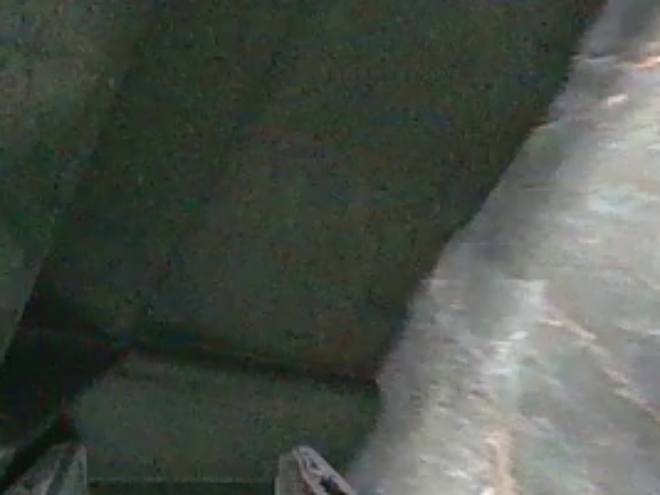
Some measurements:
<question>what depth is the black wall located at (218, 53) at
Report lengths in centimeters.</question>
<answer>13.3 centimeters.</answer>
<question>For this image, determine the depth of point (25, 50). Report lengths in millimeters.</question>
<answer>101 millimeters.</answer>
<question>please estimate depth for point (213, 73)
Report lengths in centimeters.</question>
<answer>13.4 centimeters.</answer>
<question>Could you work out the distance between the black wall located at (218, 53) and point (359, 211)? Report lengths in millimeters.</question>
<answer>39 millimeters.</answer>
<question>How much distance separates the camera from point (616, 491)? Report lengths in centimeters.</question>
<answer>14.6 centimeters.</answer>
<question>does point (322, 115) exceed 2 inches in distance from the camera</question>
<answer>Yes.</answer>
